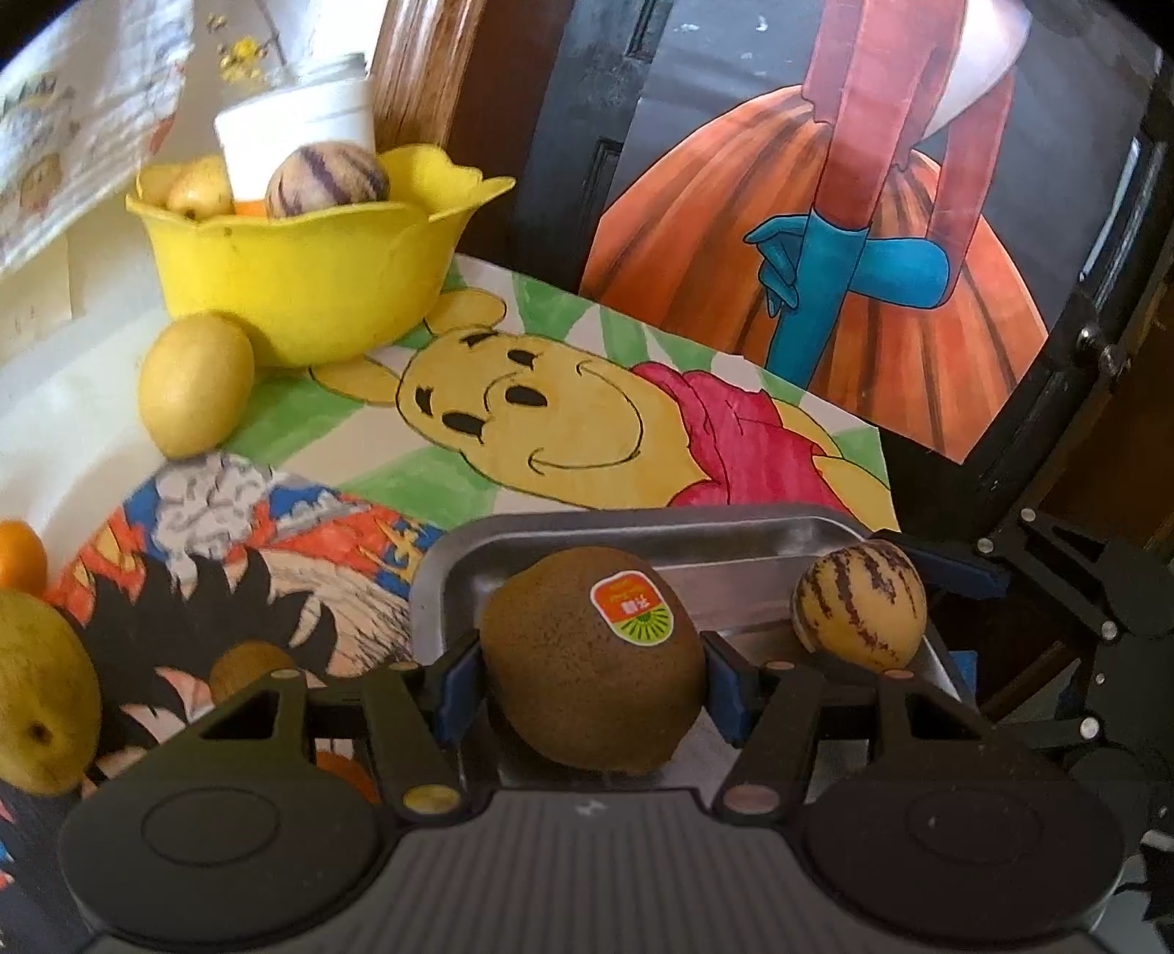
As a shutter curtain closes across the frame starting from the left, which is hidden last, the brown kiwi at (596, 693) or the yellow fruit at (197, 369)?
the brown kiwi
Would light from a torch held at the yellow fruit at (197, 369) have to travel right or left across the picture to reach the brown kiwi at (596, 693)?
right
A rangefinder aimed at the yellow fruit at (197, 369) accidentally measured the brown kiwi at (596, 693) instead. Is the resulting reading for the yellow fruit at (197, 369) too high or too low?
too low
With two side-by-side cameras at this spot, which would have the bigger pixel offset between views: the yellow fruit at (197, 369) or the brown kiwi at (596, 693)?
the brown kiwi
